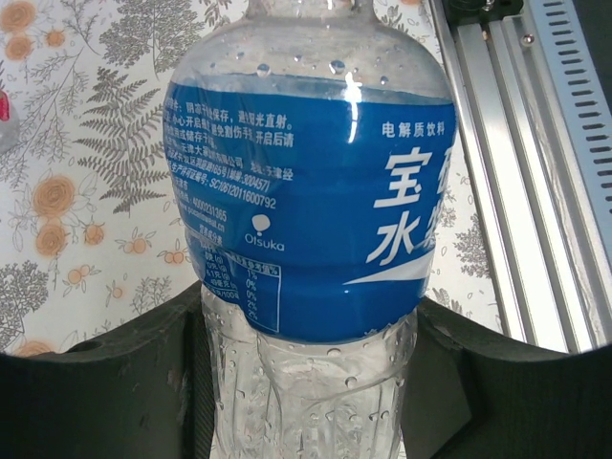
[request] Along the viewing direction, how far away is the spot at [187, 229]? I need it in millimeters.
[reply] About 82mm.
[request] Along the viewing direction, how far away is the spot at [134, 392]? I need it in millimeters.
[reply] About 67mm.
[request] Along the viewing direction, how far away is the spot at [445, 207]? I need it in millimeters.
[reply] About 315mm.
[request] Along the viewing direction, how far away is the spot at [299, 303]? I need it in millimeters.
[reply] About 68mm.
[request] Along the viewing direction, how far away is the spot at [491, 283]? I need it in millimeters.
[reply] About 298mm.
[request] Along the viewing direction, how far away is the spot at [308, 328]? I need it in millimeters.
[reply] About 70mm.
